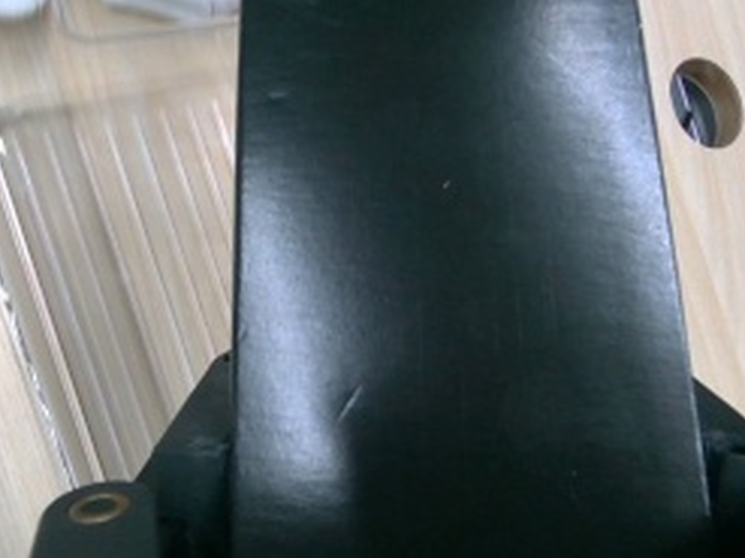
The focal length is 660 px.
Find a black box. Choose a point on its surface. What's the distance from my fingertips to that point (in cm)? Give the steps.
Where the fingertips would meet: pixel (430, 400), depth ≈ 11.2 cm
Black box: pixel (466, 291), depth ≈ 7.7 cm
Forward = object depth − fingertip depth = 7.7 − 11.2 = -3.5 cm
Right of the fingertips ≈ 0.1 cm
Down from the fingertips ≈ -1.5 cm
Straight-line distance = √(forward² + right² + down²) = √((-3.5)² + 0.1² + (-1.5)²) = 3.8 cm
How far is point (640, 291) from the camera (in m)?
0.078
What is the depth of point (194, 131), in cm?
25.0
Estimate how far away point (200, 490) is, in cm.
7.5
